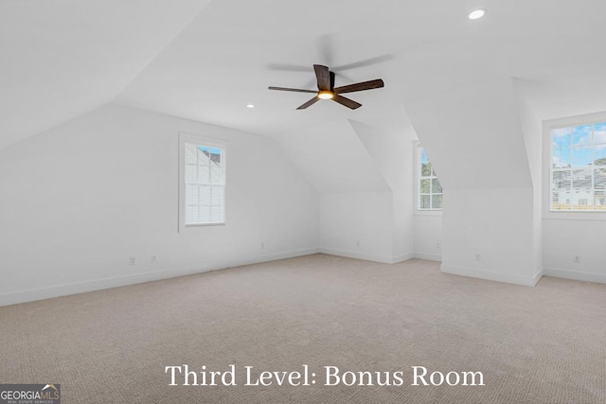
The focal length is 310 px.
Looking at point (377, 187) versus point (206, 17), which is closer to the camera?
point (206, 17)

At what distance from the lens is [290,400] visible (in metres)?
1.98

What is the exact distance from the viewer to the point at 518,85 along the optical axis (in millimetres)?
3719

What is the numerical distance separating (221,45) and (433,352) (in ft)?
10.6

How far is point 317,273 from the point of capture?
5461mm

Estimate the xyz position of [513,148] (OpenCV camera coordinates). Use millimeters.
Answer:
(2928, -750, 4355)

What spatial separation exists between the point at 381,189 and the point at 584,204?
3264mm

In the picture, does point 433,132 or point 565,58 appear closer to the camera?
point 565,58

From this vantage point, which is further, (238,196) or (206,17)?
(238,196)

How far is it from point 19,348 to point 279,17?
3.45 m

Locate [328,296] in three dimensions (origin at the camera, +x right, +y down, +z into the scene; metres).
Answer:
(0.33, 1.25, 4.13)

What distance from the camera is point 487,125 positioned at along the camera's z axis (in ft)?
14.0

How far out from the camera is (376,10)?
90.8 inches

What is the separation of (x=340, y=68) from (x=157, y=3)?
1961mm

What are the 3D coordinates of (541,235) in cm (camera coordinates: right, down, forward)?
(396, 55, 521)

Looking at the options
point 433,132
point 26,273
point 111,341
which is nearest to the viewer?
point 111,341

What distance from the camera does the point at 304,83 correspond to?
377 cm

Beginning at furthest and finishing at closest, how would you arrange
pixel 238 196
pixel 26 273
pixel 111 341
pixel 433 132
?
pixel 238 196 → pixel 433 132 → pixel 26 273 → pixel 111 341

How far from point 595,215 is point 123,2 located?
21.1 feet

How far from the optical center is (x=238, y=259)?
19.8ft

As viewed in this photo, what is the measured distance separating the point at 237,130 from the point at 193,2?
4.02 meters

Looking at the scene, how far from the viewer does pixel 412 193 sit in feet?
22.8

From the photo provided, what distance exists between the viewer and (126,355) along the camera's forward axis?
253 centimetres
